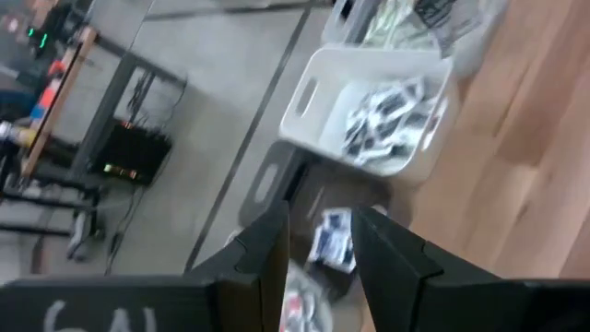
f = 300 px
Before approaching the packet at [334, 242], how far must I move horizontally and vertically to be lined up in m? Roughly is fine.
0.04 metres right and 0.16 metres down.
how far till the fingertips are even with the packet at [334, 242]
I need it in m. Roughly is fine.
Approximately 0.23 metres.
